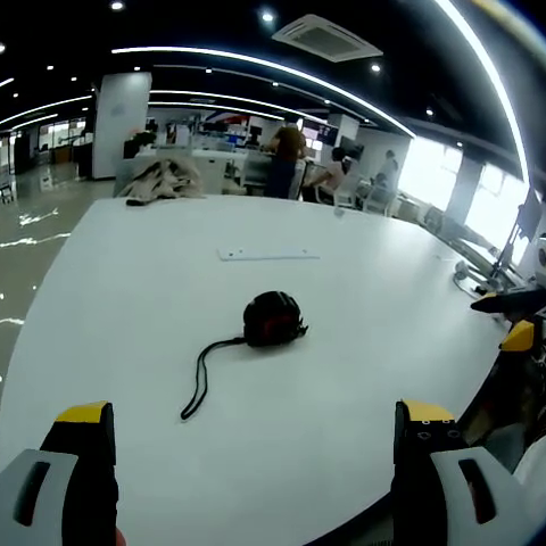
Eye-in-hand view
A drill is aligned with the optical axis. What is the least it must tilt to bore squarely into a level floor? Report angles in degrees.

60

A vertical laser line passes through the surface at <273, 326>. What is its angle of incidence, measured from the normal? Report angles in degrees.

87

